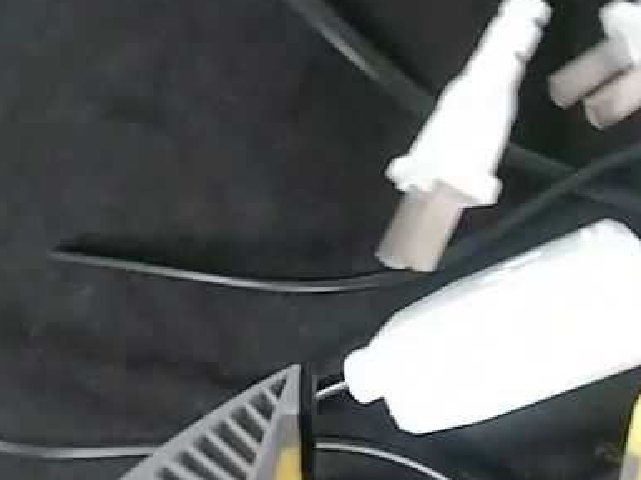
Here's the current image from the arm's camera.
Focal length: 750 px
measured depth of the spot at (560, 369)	13 centimetres
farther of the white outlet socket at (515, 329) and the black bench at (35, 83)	the black bench
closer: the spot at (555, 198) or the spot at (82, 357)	the spot at (555, 198)
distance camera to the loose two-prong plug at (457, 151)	13 centimetres
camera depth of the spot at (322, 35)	15 centimetres
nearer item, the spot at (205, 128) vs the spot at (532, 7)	the spot at (532, 7)
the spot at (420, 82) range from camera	15 centimetres
